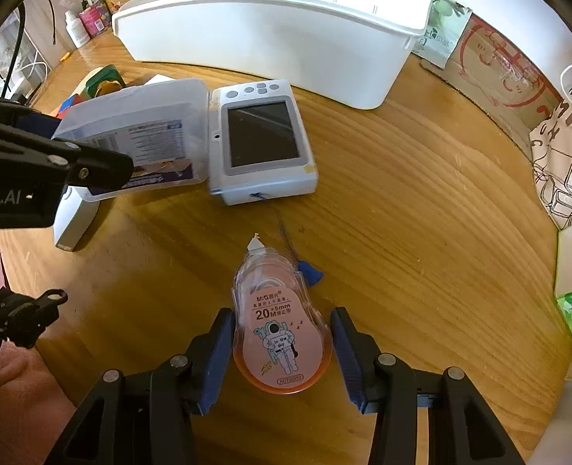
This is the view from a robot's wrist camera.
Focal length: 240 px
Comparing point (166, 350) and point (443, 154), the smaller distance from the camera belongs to point (166, 350).
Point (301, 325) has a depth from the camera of 105 millimetres.
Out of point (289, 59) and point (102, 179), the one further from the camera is point (289, 59).
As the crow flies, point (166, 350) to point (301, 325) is 92 millimetres.
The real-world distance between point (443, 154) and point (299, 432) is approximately 233 millimetres.
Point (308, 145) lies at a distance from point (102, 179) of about 114 millimetres.
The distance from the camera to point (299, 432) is 112 millimetres.
